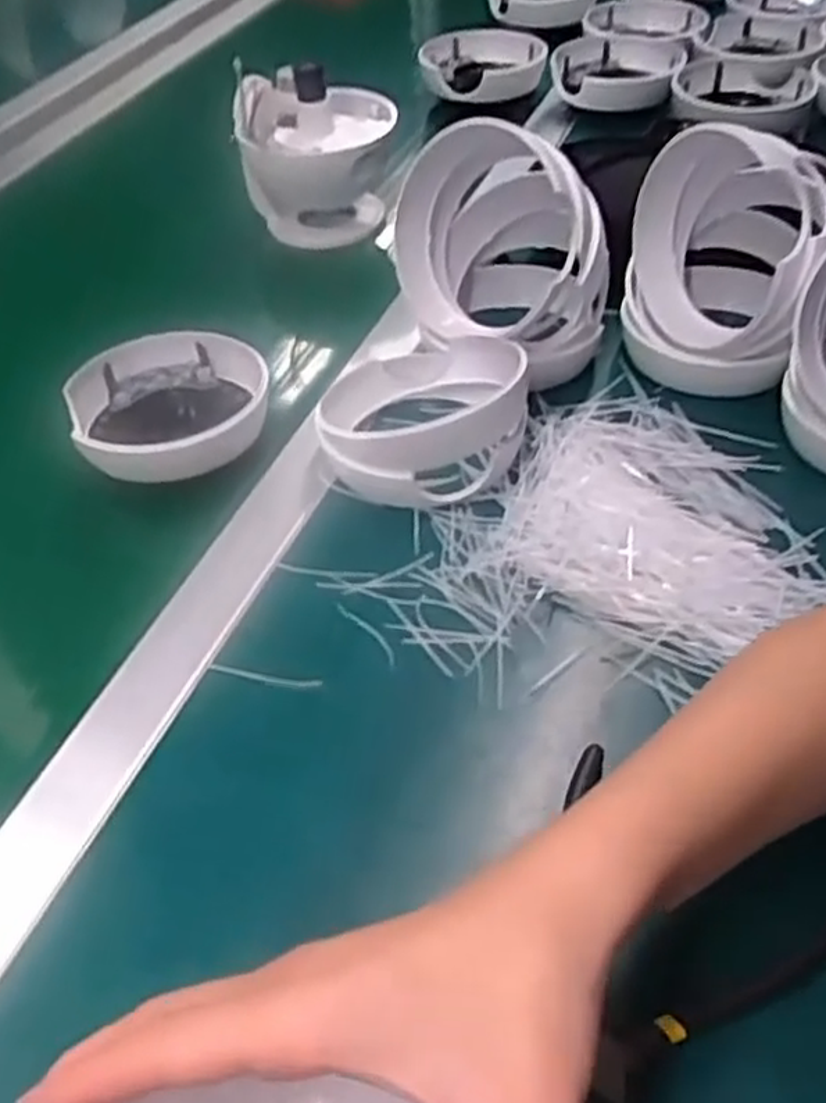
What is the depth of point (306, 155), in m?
0.68
